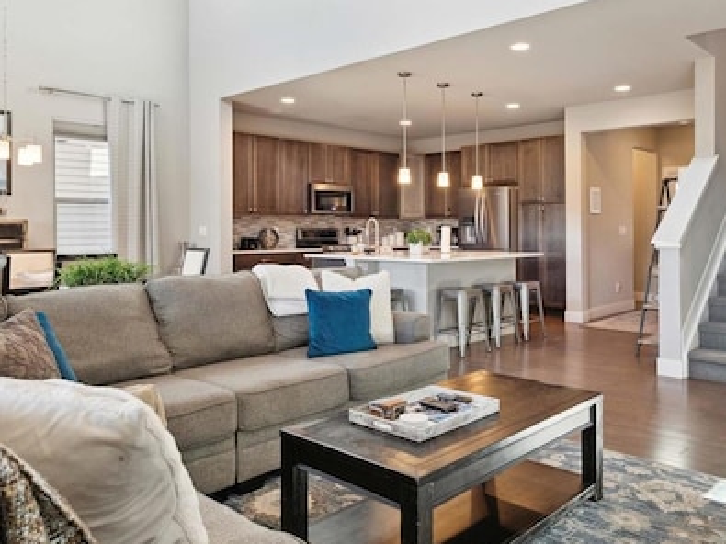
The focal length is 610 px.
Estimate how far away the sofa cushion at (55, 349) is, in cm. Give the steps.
Endpoints: (38, 310), (71, 381)
Physical size: about 30.2 cm
Size in pixels = sqrt((71 - 38)^2 + (381 - 310)^2) = 78 px
Distance from the camera = focal length * physical size / size in pixels = 610 * 30.2 / 78 = 236.2 cm
